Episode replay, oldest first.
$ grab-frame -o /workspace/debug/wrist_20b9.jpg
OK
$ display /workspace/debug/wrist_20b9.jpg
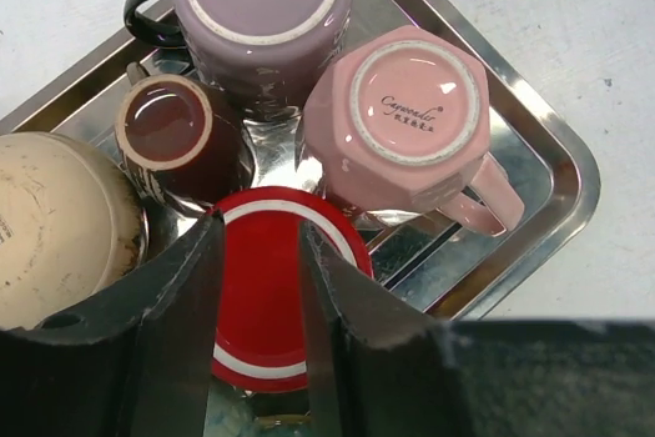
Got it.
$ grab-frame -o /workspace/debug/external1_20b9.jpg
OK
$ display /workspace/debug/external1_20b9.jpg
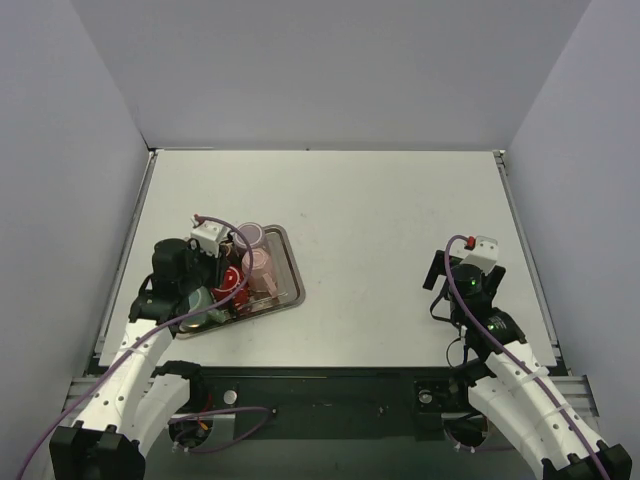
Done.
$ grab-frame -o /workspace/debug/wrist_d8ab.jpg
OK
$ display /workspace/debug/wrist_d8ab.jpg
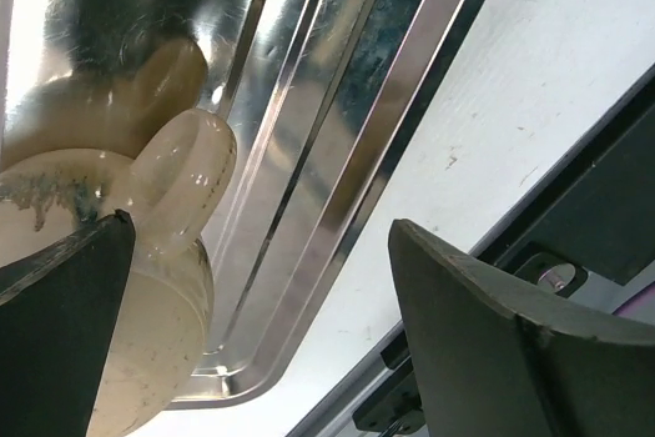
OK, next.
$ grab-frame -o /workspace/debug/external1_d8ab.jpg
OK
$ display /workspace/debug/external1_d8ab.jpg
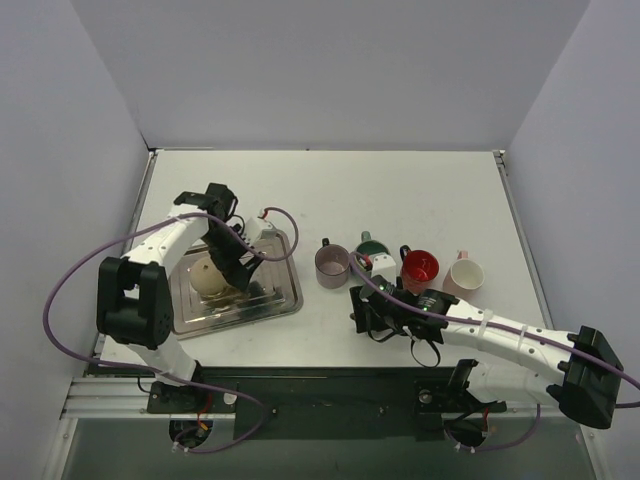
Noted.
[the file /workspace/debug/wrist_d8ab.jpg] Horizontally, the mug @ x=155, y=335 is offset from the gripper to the left.
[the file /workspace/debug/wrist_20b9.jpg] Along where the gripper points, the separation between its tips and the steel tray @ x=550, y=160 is 10.3 cm.
